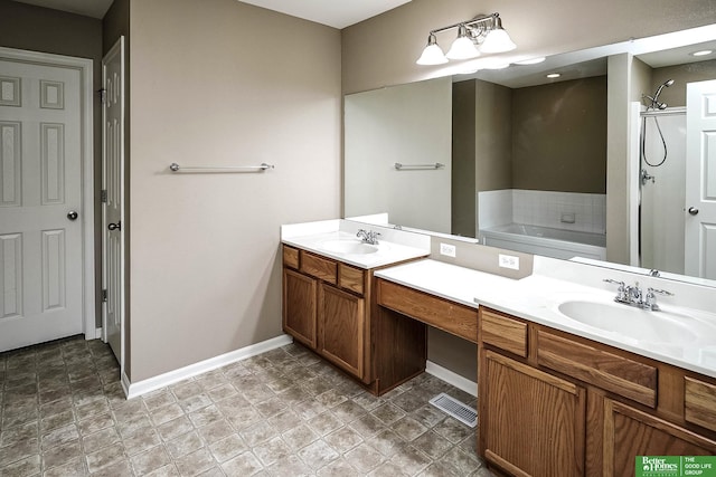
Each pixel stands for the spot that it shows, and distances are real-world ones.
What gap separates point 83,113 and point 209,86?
120 cm

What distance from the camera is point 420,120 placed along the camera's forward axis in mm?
2838

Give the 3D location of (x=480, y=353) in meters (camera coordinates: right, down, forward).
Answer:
(0.51, 0.48, 1.82)

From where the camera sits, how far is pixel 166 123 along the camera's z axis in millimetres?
2568

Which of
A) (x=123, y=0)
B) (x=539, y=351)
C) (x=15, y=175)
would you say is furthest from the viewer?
(x=15, y=175)

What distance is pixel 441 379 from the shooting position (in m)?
2.74

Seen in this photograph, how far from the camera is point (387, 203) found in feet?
10.2

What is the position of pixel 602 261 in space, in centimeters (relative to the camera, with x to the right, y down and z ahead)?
(112, 11, 199)

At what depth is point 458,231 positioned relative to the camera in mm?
2604

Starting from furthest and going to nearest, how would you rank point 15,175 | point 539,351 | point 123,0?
point 15,175, point 123,0, point 539,351

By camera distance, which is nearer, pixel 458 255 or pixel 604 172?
pixel 604 172

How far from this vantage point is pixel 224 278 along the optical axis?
115 inches

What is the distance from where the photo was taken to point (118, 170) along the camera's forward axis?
2775mm

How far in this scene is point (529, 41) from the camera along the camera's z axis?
7.16 feet

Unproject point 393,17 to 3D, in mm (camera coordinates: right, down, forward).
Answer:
(237, -1488, 2908)

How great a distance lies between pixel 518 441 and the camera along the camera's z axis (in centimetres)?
172

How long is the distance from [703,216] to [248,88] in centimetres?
258

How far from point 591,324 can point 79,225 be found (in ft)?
11.4

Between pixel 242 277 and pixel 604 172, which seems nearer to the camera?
pixel 604 172

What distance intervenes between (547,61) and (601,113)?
14.9 inches

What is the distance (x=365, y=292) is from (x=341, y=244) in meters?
0.70

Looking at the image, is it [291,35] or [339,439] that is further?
[291,35]

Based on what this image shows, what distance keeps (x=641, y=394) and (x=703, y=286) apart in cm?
65
